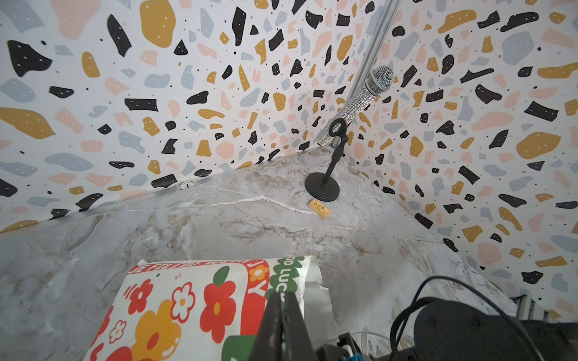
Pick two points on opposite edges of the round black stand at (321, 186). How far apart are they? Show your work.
Real size ~ 11.2 cm
Opposite edges: (305, 180), (338, 194)
Size in the image = sqrt((338 - 305)**2 + (194 - 180)**2) = 36 px
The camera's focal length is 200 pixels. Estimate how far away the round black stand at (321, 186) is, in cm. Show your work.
Depth = focal length * real size / size in the image = 200 * 11.2 / 36 = 62.2 cm
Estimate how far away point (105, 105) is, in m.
0.361
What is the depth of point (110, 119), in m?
0.378
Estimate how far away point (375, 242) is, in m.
0.555
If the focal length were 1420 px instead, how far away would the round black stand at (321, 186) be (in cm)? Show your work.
Depth = focal length * real size / size in the image = 1420 * 11.2 / 36 = 441.8 cm
